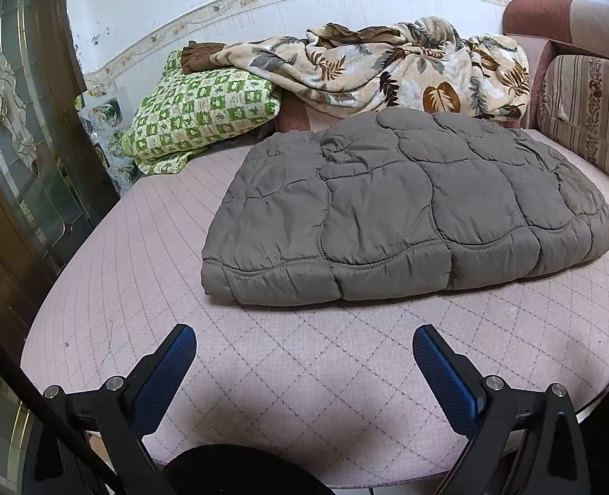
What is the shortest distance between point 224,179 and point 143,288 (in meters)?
0.334

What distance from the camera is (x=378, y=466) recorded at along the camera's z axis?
134mm

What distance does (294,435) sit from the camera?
0.539ft

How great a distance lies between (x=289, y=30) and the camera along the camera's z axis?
0.722 m

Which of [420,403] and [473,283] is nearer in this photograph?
[420,403]

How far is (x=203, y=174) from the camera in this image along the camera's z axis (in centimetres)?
62.2

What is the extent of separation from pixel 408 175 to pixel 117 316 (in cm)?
39.6

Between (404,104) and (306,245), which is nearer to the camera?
(306,245)

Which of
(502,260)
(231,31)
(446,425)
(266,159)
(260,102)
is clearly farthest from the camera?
(231,31)

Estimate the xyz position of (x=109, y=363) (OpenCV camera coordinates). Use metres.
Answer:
(-0.235, 0.138, 0.230)

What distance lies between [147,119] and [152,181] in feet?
0.664

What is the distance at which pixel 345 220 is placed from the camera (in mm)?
221

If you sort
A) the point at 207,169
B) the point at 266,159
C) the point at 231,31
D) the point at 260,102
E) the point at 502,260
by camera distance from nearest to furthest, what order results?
the point at 502,260
the point at 266,159
the point at 260,102
the point at 207,169
the point at 231,31

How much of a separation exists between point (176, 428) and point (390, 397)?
7.31 inches

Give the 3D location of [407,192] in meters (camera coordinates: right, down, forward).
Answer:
(0.090, -0.049, 0.217)

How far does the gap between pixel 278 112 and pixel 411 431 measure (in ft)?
2.520

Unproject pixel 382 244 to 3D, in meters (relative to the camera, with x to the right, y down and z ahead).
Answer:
(0.061, -0.002, 0.201)

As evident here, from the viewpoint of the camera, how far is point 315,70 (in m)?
0.581

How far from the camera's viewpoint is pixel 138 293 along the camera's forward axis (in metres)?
0.319

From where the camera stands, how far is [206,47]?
65.8cm

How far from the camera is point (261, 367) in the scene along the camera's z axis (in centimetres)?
21.2

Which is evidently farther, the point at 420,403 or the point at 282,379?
the point at 282,379

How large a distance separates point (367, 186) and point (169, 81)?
2.790 feet
